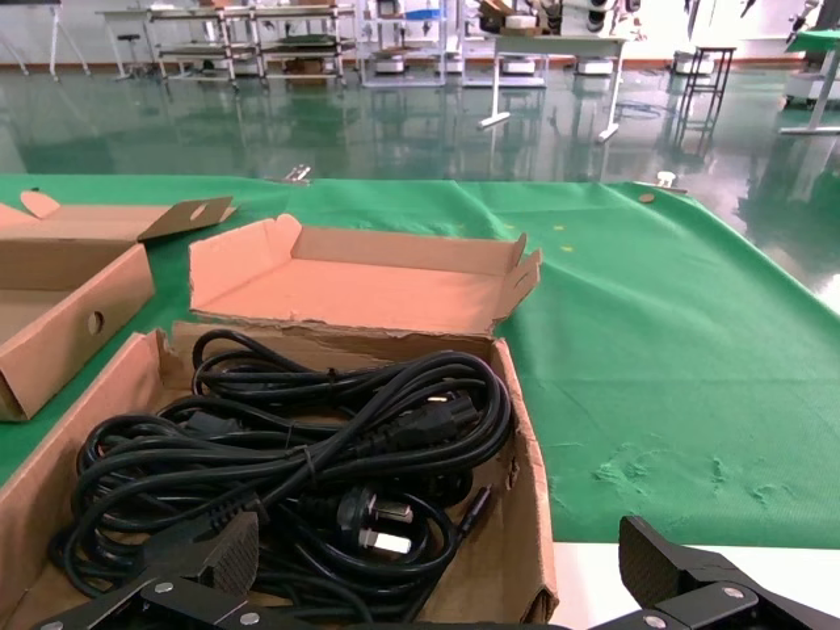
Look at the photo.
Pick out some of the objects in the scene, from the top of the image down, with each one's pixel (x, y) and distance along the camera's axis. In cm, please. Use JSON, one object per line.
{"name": "white table", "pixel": [504, 45], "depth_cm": 284.5}
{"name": "metal shelf rack", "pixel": [470, 46], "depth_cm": 454.1}
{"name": "metal shelf rack", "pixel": [331, 47], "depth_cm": 452.2}
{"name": "metal shelf rack", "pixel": [229, 50], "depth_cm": 477.4}
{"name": "metal shelf rack", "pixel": [424, 61], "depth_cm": 474.4}
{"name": "brown cardboard box", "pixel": [313, 67], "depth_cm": 476.5}
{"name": "black stool", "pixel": [134, 68], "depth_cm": 520.4}
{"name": "black stool", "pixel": [717, 91], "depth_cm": 388.4}
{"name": "brown cardboard box", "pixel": [71, 276], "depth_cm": 47.3}
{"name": "brown cardboard box", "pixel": [319, 298], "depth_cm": 43.4}
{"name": "black power cable", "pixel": [351, 478], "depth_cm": 24.3}
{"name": "white table", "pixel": [591, 591], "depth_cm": 23.0}

